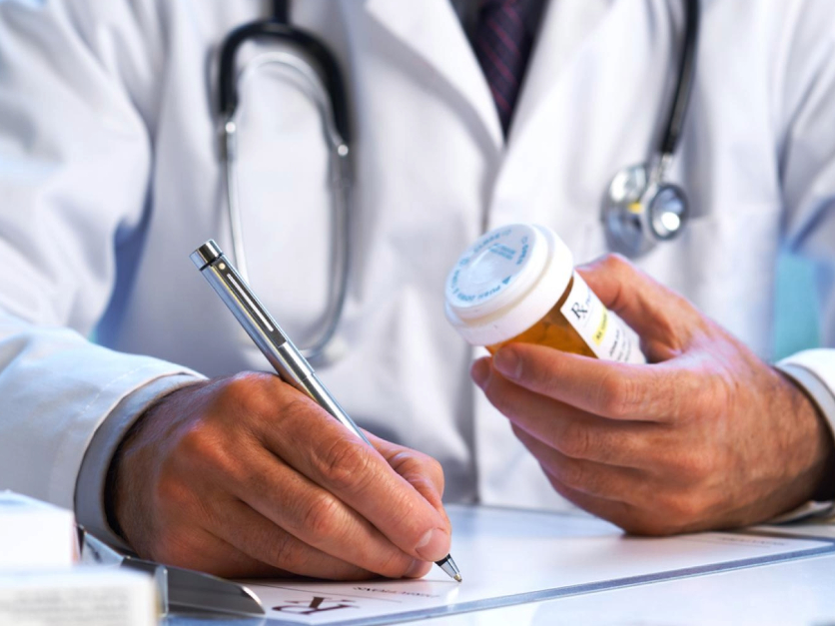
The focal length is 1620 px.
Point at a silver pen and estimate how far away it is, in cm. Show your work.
Position in the image: (276, 343)
Endpoints: (199, 250), (460, 580)
Apparent size = √((460 − 199)² + (580 − 250)²) = 421 px
True size ≈ 13.8 cm
Distance = focal length × true size ÷ apparent size = 1620 × 13.8 ÷ 421 = 53.1 cm
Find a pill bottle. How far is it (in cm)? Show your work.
Position in the image: (530, 299)
Endpoints: (454, 266), (636, 341)
Apparent size = √((636 − 454)² + (341 − 266)²) = 197 px
True size ≈ 6.8 cm
Distance = focal length × true size ÷ apparent size = 1620 × 6.8 ÷ 197 = 55.9 cm
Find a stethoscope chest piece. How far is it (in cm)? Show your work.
Position in the image: (643, 209)
Endpoints: (619, 252), (667, 159)
Apparent size = √((667 − 619)² + (252 − 159)²) = 105 px
True size ≈ 5.4 cm
Distance = focal length × true size ÷ apparent size = 1620 × 5.4 ÷ 105 = 83.3 cm
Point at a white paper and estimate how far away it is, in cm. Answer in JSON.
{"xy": [529, 565], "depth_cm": 55.1}
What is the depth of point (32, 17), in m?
0.844
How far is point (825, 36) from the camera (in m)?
0.886
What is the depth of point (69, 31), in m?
0.838
